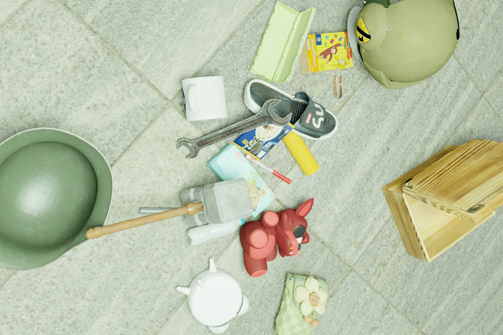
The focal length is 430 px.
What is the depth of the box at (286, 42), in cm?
101.7
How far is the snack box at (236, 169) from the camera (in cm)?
103.0
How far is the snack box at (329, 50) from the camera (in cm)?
108.3
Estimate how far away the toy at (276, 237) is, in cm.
104.6
